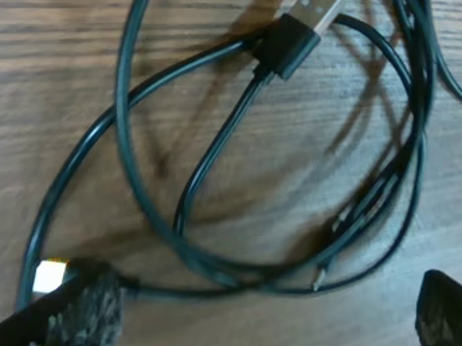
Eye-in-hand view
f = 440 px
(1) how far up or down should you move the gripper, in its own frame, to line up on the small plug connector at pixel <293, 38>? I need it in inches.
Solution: The up/down move of the end effector in its own frame that lines it up with the small plug connector at pixel <293, 38> is 1.6 inches up.
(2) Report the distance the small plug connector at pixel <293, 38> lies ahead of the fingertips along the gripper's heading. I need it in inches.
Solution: The fingertips would draw even with the small plug connector at pixel <293, 38> after a forward move of 2.2 inches.
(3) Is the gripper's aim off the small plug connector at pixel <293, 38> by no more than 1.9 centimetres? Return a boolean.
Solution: False
